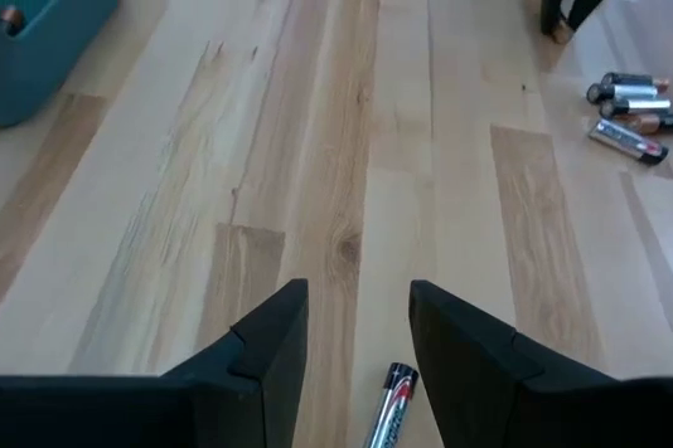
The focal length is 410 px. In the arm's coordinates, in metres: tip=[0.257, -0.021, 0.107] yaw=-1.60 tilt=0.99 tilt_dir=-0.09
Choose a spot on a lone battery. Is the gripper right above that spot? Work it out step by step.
Lone battery: at (386, 405)
Where the gripper would land: (326, 401)
Gap right in the image ≈ 0.027 m
Gap up in the image ≈ -0.003 m
Image right, in the arm's axes = (cos(yaw), sin(yaw)) = (cos(-1.60), sin(-1.60)) = (-0.029, -1.000)
Image up, in the arm's axes = (-sin(yaw), cos(yaw)) = (1.000, -0.029)
Move = gap right × image right + gap up × image up = 0.027 × (-0.029, -1.000) + (-0.003) × (1.000, -0.029) = (-0.004, -0.027) m
New position = tip + move = (0.257, -0.021) + (-0.004, -0.027) = (0.253, -0.048) m
Distance to move = √((-0.004)² + (-0.027)²) = 0.027 m
Lined up (within 0.02 m)? 0.027 ≥ 0.02, so no
